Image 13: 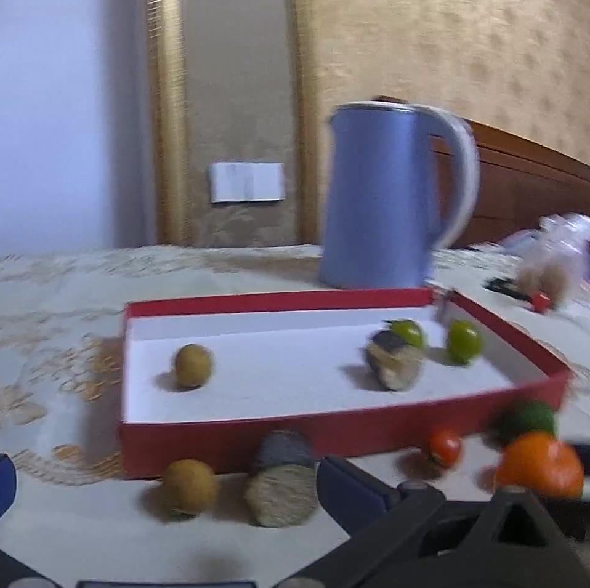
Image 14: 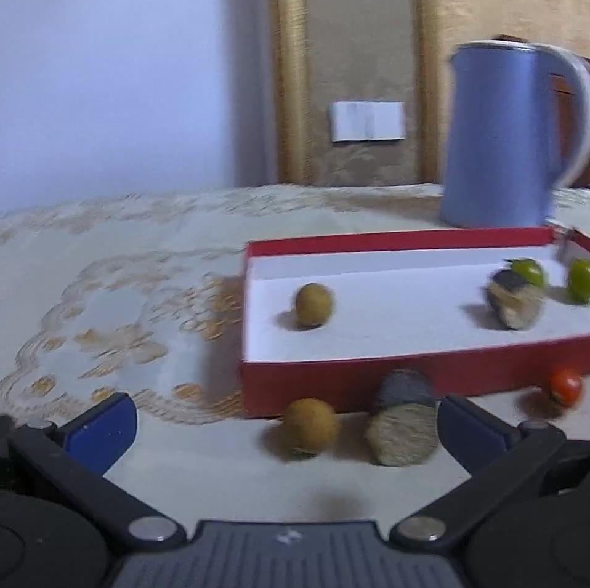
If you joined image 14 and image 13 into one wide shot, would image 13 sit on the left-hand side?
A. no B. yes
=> A. no
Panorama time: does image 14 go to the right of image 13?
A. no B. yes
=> A. no
